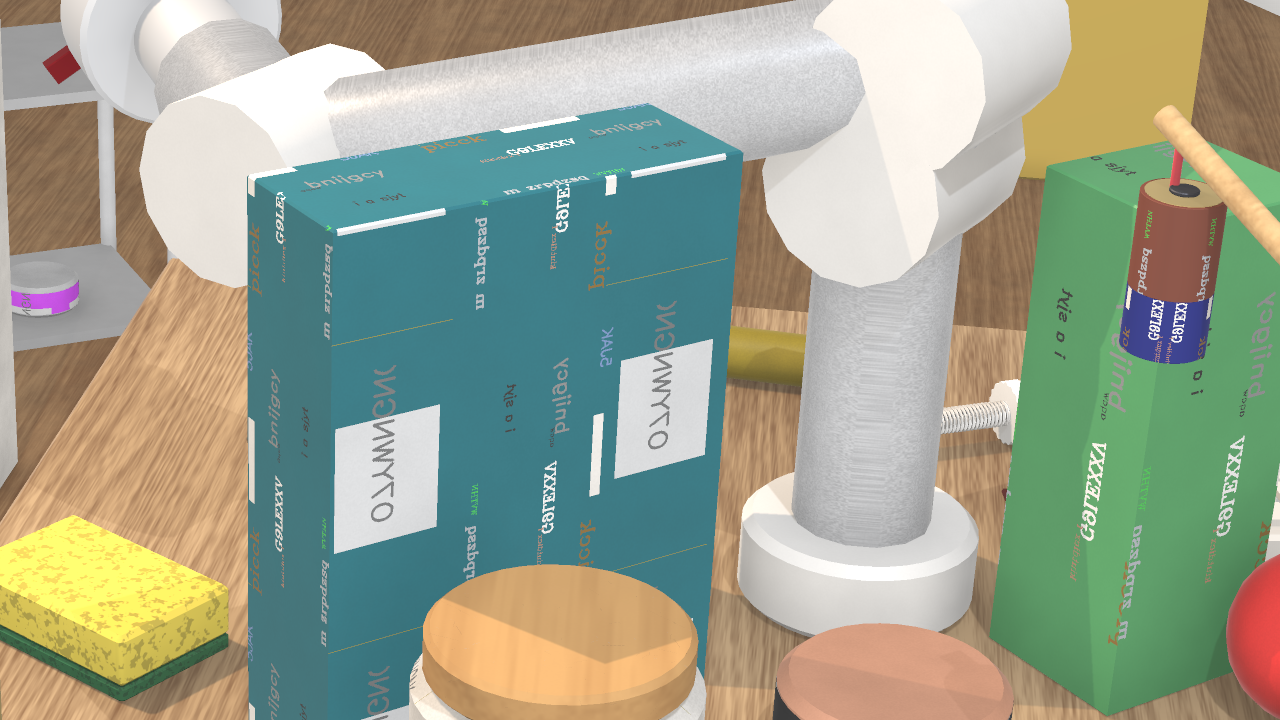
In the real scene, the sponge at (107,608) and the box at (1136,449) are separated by 38 cm, point to point.
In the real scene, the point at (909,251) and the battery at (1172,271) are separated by 20 cm, point to point.
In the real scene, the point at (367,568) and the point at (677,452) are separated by 12 cm, point to point.
